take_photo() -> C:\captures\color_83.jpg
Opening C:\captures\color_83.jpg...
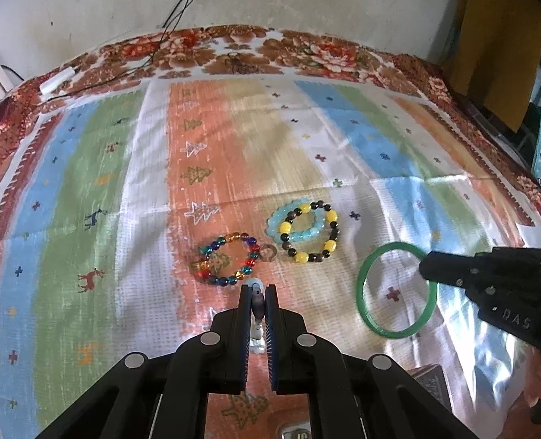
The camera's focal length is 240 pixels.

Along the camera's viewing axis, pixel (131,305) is 0.200 m out.
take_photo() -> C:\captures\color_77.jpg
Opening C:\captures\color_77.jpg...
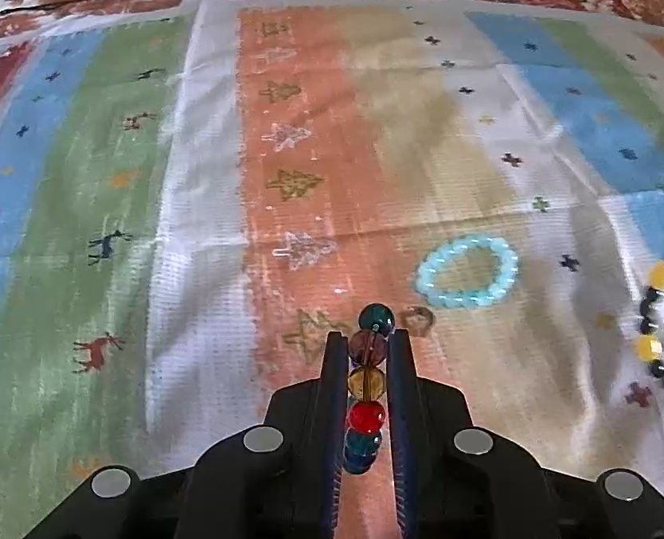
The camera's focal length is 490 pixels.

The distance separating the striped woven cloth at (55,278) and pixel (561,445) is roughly 0.349 m.
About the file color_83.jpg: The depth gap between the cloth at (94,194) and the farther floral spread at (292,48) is 0.427 m.
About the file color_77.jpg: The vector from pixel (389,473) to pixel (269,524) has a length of 0.194 m.
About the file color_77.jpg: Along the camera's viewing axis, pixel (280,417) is 0.093 m out.
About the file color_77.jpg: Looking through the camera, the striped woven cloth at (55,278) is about 0.311 m away.
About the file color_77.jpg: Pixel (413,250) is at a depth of 0.343 m.
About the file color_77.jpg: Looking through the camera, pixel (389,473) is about 0.245 m away.
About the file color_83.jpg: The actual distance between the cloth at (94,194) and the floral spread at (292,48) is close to 0.782 m.
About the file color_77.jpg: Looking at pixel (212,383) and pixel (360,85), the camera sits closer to pixel (212,383).
